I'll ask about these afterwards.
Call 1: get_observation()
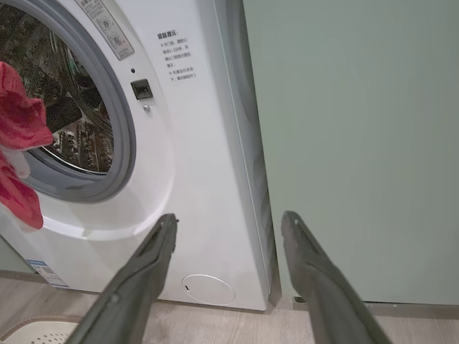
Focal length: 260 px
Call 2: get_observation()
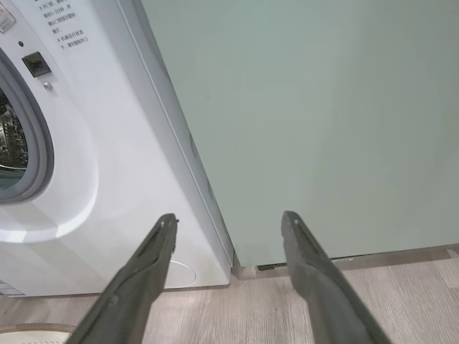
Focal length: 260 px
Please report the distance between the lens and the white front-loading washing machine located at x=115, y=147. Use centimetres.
31.0
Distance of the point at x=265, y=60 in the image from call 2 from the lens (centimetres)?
24.8
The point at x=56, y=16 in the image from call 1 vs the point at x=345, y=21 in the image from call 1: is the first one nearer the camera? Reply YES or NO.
NO
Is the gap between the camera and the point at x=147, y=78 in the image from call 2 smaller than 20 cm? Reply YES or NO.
NO
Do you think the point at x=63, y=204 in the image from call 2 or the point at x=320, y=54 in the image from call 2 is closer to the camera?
point at x=320, y=54 in the image from call 2
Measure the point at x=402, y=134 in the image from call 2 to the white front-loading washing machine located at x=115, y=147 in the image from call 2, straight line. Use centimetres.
33.6
